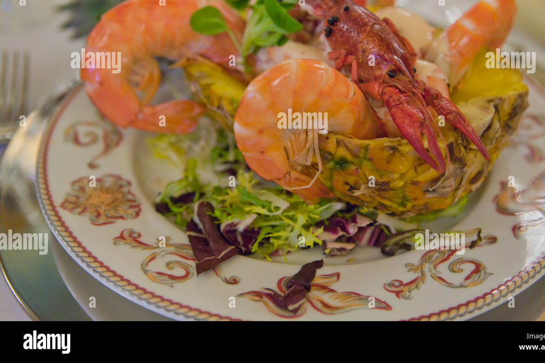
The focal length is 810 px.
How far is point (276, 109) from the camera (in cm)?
36.4
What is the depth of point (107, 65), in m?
0.429
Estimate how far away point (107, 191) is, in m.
0.406
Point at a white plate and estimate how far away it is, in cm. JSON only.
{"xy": [337, 287], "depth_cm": 35.5}
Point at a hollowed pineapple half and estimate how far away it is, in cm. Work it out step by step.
Pixel: (396, 157)
Endpoints: (198, 99), (505, 145)
Apparent size = sqrt((505 - 198)^2 + (145 - 99)^2) = 310 px
True size: about 14.5 cm
Depth = focal length * true size / apparent size = 810 * 14.5 / 310 = 37.9 cm
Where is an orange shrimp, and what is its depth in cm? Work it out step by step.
Pixel: (141, 65)
Endpoints: (100, 111), (209, 0)
Apparent size = sqrt((209 - 100)^2 + (111 - 0)^2) = 156 px
True size: about 8.4 cm
Depth = focal length * true size / apparent size = 810 * 8.4 / 156 = 43.6 cm
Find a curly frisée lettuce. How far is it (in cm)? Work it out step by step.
Pixel: (260, 202)
Endpoints: (151, 151), (459, 212)
Apparent size = sqrt((459 - 151)^2 + (212 - 151)^2) = 314 px
True size: about 15.5 cm
Depth = focal length * true size / apparent size = 810 * 15.5 / 314 = 40.0 cm
